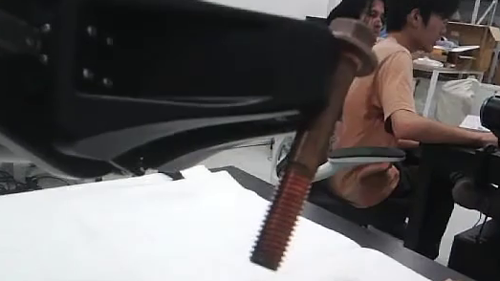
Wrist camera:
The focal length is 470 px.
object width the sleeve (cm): 11.7
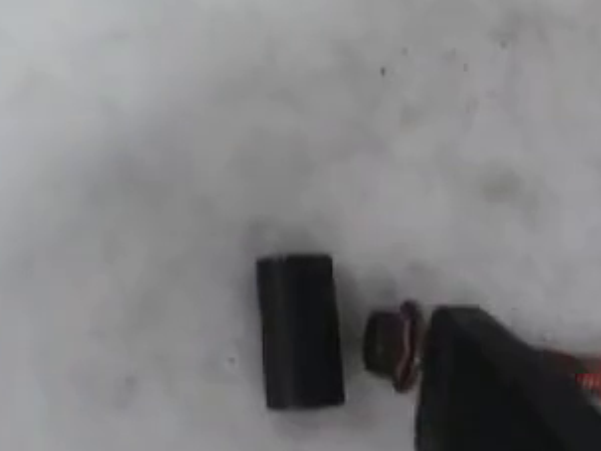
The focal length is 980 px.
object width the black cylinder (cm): 1.8
